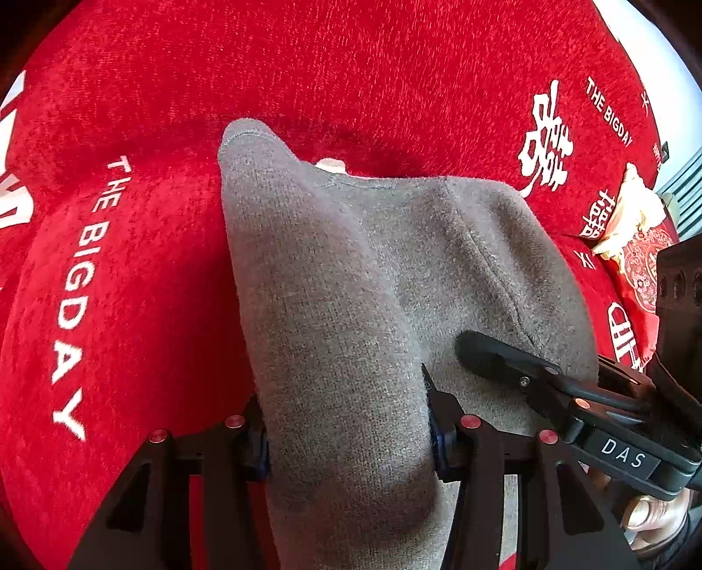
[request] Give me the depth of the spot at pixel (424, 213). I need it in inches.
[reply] 6.0 inches.
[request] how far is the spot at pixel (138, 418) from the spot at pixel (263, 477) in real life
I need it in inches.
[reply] 4.3 inches.
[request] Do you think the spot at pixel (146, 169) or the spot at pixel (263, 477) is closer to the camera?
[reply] The spot at pixel (263, 477).
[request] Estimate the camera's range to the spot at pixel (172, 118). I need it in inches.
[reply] 6.3 inches.
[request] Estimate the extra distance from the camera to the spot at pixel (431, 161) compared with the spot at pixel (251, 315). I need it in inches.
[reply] 7.0 inches.
